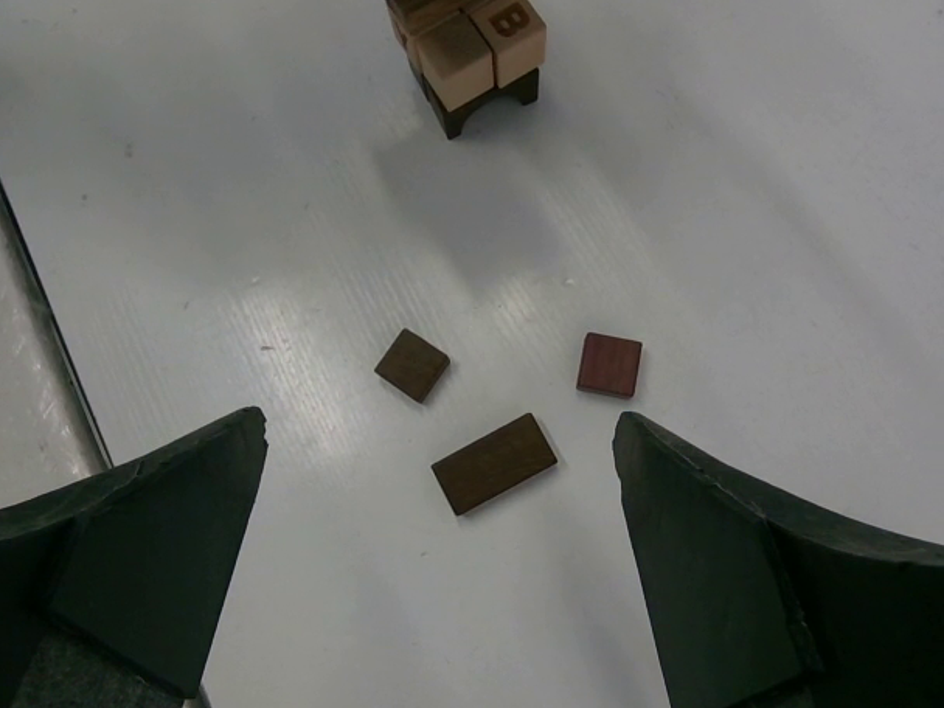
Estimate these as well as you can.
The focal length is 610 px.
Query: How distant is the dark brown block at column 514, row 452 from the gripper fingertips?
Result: approx. 172 mm
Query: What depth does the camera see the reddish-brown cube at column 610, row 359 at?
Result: approx. 319 mm
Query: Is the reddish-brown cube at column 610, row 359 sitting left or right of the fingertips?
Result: right
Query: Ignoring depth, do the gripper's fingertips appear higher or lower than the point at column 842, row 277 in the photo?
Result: lower
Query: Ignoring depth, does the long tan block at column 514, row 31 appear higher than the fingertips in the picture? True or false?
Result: true
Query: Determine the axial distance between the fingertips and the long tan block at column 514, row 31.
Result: approx. 241 mm
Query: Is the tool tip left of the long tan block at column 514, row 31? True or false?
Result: true
